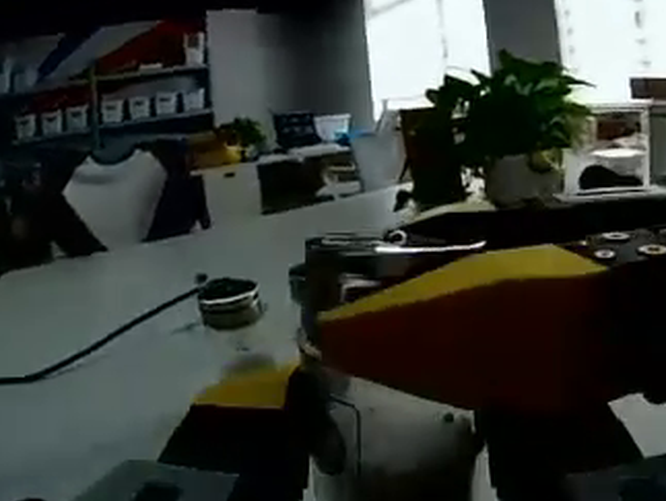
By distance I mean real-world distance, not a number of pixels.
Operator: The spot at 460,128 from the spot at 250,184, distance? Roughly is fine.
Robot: 213 cm.
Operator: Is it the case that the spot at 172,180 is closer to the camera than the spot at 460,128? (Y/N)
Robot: N.
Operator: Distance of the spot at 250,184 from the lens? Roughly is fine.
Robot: 289 cm.
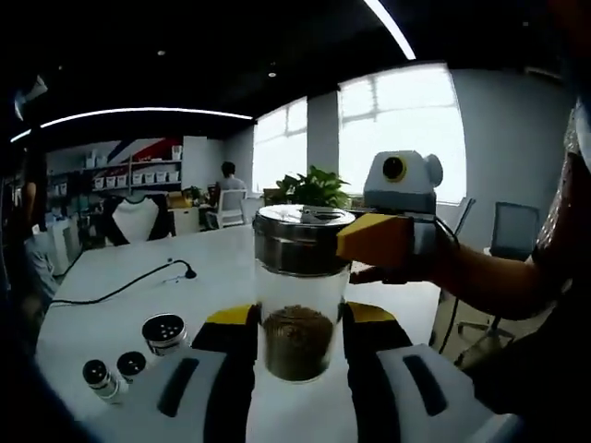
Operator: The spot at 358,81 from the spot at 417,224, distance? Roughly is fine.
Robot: 309 cm.
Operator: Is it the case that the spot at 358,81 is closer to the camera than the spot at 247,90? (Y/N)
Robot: Y.
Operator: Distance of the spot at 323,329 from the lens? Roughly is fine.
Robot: 9 cm.
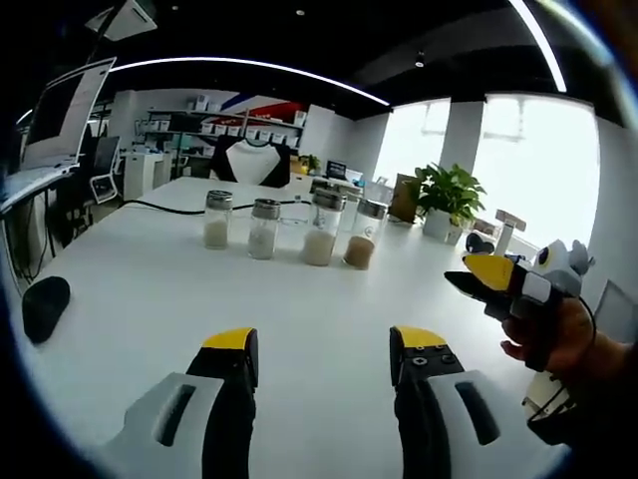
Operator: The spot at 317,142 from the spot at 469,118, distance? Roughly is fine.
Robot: 370 cm.
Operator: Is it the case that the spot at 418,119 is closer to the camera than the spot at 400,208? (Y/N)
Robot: N.
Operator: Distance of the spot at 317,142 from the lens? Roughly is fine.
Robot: 492 cm.
